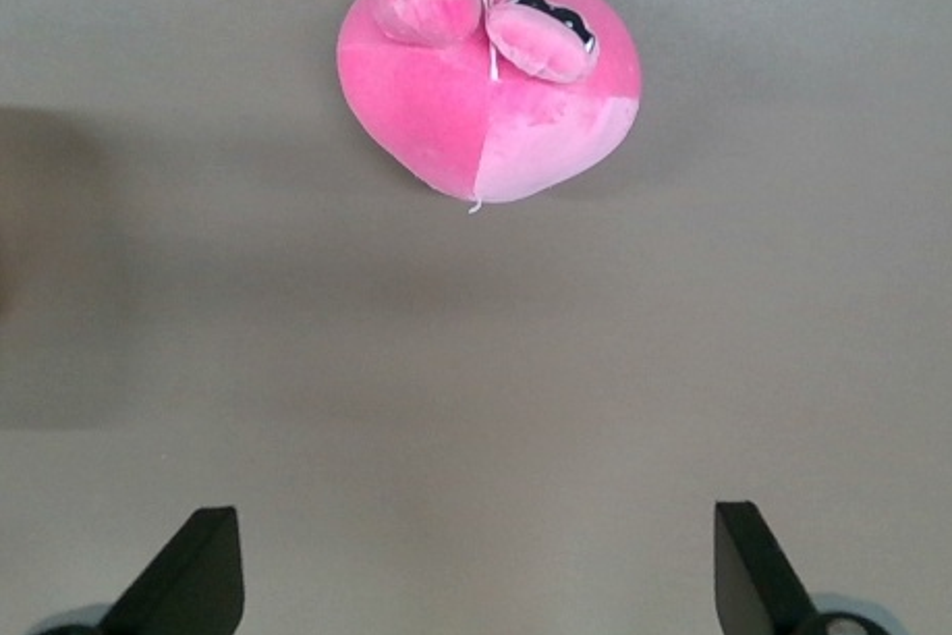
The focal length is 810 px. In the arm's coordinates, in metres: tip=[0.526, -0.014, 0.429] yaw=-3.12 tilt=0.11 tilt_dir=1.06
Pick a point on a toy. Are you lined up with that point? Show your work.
Toy: at (488, 69)
Where the gripper would land: (544, 179)
Error right in the image ≈ -0.024 m
Error up in the image ≈ 0.083 m
Image right, in the arm's axes = (cos(yaw), sin(yaw)) = (cos(-3.12), sin(-3.12)) = (-1.000, -0.022)
Image up, in the arm's axes = (-sin(yaw), cos(yaw)) = (0.022, -1.000)
Move = error right · image right + error up · image up = -0.024 · (-1.000, -0.022) + 0.083 · (0.022, -1.000) = (0.026, -0.082) m
Target = tip + move = (0.526, -0.014) + (0.026, -0.082) = (0.552, -0.096) m
Length of the move = √(0.026² + (-0.082)²) = 0.086 m
Lined up (within 0.02 m)? 0.086 ≥ 0.02, so no
